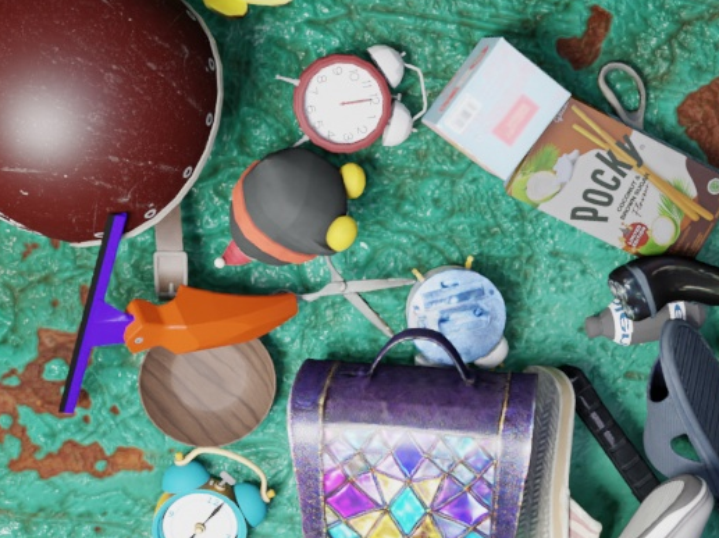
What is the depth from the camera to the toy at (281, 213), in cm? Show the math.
Opposite edges: (232, 190), (363, 189)
Actual size parallel to the image plane ≈ 11.1 cm
Size in pixels = √((363 - 232)² + (190 - 189)²) = 131 px
Focal length ≈ 1280 px
Distance = focal length · actual size / size in pixels = 1280 · 11.1 / 131 = 108.5 cm
